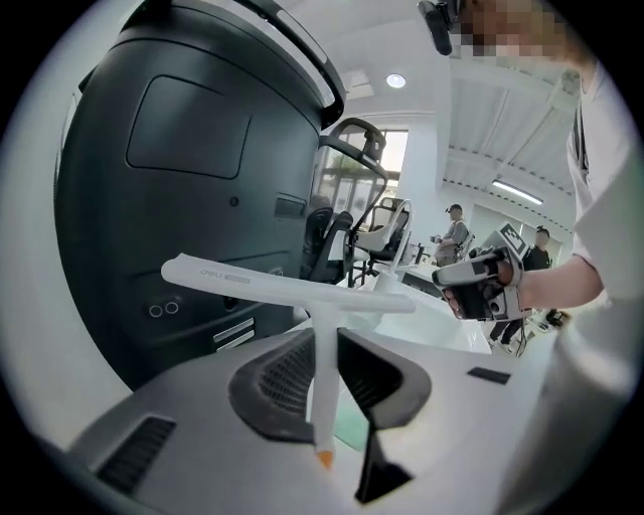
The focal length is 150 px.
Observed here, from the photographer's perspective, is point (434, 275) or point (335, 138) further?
point (335, 138)

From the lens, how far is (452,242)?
1.95 m

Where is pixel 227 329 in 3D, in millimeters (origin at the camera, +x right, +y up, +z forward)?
(-189, -150, 259)

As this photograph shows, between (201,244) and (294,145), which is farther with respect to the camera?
(294,145)

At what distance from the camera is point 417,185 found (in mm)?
3648

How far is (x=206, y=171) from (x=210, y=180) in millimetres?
14

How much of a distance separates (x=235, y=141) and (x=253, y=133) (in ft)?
0.11

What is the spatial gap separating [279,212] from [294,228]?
7.1 centimetres

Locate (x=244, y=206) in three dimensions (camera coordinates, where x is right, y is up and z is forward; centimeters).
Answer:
(-12.7, 7.9, 22.6)

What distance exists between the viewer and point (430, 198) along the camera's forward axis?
3517mm

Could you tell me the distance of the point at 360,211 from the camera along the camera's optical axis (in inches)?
32.28

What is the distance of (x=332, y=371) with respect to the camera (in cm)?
9.8

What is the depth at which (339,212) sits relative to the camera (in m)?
0.76

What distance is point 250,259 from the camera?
0.887 ft

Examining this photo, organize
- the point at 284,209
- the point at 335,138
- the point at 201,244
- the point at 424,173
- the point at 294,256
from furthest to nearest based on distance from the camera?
1. the point at 424,173
2. the point at 335,138
3. the point at 294,256
4. the point at 284,209
5. the point at 201,244

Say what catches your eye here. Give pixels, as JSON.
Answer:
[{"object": "white plastic T-shaped squeegee", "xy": [293, 293]}, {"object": "large dark grey rounded casing", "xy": [182, 182]}]

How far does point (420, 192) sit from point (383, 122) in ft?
8.39

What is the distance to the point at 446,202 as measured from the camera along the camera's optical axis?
3.30 m
